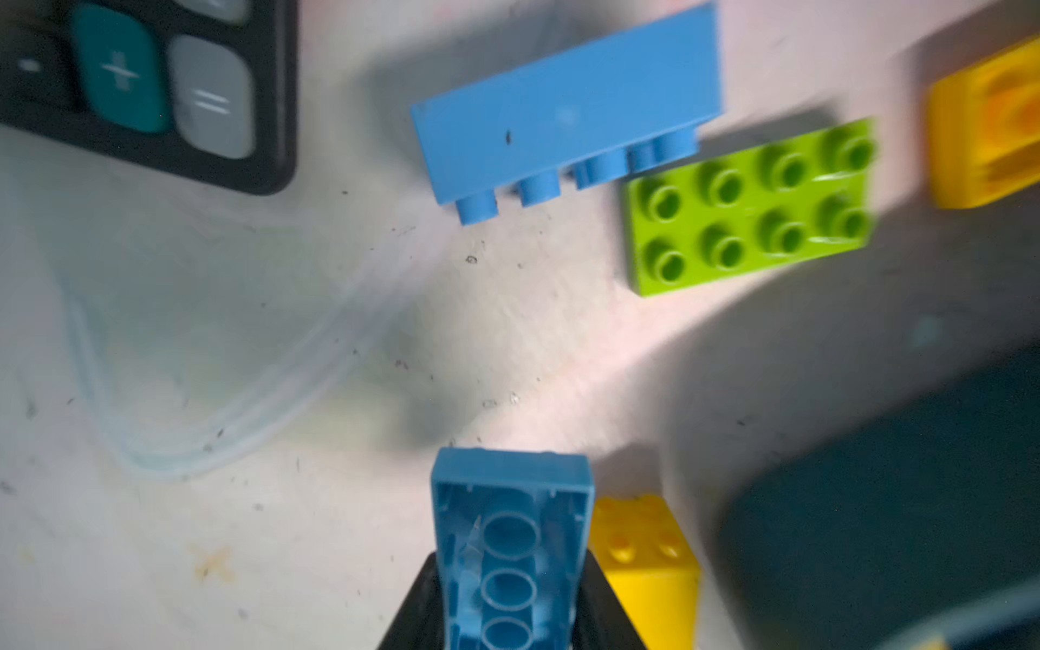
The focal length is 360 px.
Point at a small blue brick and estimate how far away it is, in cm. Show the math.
Position in the image: (615, 100)
Edges: (427, 169), (719, 72)
Apparent span = sqrt((719 - 427)**2 + (169 - 72)**2) = 308 px
Physical span ~ 6.1 cm
Distance = focal length * physical span / apparent span = 360 * 6.1 / 308 = 7.1 cm
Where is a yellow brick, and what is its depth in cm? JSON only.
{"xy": [637, 543], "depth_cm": 12.1}
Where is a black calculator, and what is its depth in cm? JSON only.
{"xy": [160, 84], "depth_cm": 8.4}
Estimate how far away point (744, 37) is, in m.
0.09
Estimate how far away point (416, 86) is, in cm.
9.6
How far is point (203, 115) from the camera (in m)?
0.09
